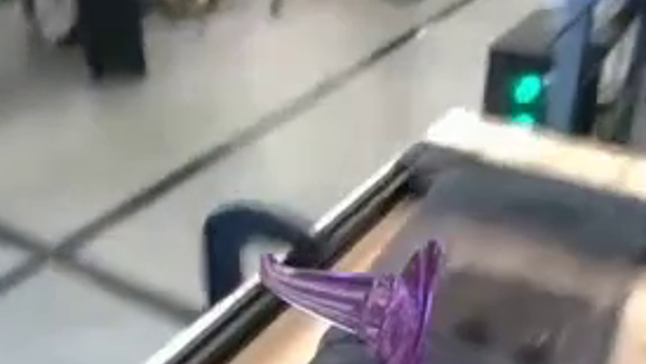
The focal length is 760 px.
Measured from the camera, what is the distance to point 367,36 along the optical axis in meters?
3.846

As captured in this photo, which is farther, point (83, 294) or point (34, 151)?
point (34, 151)

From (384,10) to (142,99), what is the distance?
1.629 metres

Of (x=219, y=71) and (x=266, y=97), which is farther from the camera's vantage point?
(x=219, y=71)

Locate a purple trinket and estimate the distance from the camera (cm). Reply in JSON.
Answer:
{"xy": [372, 306], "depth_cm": 10.2}

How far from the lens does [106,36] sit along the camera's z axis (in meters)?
3.257

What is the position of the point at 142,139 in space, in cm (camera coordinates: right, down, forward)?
(-67.2, -15.4, 283.3)

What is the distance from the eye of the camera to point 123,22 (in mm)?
3244

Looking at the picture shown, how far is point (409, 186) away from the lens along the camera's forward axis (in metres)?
0.666

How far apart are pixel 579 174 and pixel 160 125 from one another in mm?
2410

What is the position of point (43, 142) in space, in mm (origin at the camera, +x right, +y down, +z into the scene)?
(-1038, -146, 2827)

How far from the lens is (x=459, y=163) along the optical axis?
680 millimetres

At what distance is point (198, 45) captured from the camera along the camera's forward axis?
3.767 m

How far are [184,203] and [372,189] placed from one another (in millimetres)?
1834

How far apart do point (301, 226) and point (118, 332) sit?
4.687 ft

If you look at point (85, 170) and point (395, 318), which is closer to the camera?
point (395, 318)

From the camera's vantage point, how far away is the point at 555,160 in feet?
2.371

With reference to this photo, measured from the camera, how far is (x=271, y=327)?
0.516 metres
